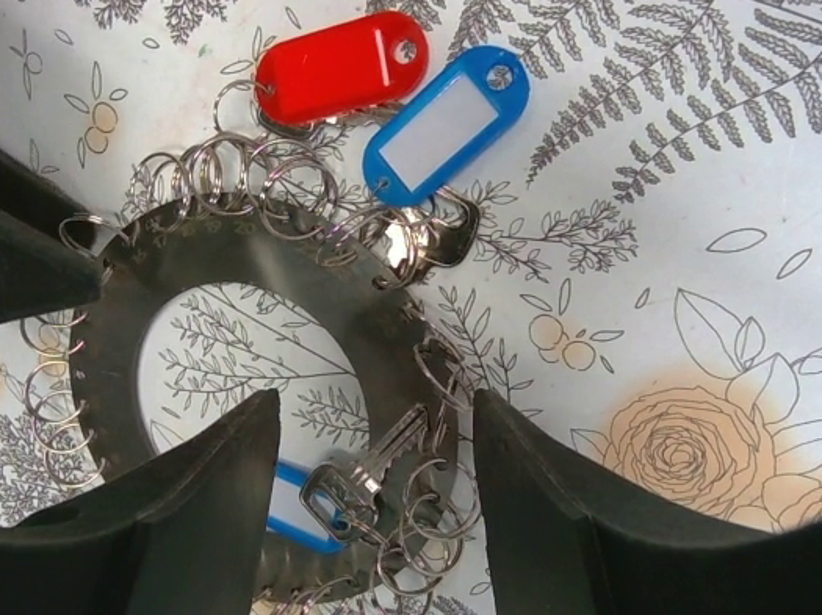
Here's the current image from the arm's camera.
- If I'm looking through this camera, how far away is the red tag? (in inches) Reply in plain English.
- I'd say 6.2 in.
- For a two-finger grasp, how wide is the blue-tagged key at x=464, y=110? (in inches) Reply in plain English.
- About 0.8 in.
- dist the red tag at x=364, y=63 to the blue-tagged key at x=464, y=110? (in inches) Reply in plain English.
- Close to 1.1 in.
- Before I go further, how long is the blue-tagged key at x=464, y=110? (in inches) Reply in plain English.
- around 1.9 in
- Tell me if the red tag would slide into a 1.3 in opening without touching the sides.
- Yes.
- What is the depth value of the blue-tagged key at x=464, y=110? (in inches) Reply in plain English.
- That's 6.2 in.
